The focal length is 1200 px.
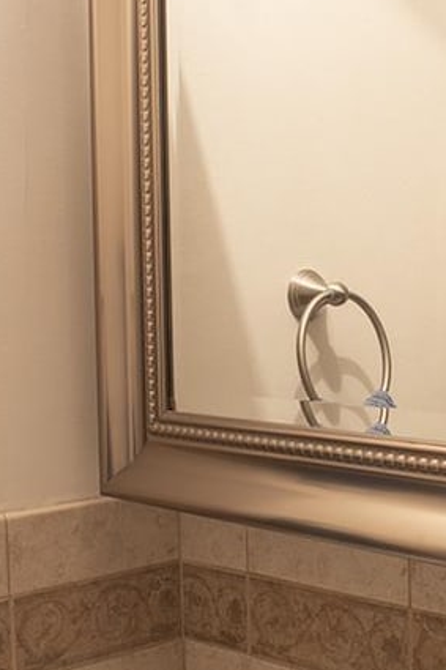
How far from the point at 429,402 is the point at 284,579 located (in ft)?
1.02

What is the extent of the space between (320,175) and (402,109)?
109 millimetres

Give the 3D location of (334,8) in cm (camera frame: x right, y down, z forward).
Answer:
(10, -29, 106)

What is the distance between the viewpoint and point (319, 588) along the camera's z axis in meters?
1.15

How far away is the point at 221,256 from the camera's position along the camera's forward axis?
1.16 m

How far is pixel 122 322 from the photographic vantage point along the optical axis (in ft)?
3.97

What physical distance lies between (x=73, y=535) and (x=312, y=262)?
0.38 m

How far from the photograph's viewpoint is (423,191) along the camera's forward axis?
986mm

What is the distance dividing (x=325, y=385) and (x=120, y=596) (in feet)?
1.17

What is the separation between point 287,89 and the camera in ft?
3.62

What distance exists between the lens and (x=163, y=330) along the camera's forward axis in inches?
46.8

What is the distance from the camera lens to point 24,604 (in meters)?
1.18

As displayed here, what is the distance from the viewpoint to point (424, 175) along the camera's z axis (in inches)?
38.7

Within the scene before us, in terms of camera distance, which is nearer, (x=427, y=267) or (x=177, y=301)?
(x=427, y=267)

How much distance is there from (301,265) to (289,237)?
0.10ft

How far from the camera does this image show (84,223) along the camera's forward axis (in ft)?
4.09

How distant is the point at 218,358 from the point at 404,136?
0.30 m

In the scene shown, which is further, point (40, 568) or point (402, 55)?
point (40, 568)

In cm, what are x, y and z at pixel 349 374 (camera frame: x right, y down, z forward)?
(11, 3, 104)

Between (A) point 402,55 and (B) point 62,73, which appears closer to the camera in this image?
(A) point 402,55

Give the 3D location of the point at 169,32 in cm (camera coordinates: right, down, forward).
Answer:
(-5, -29, 118)
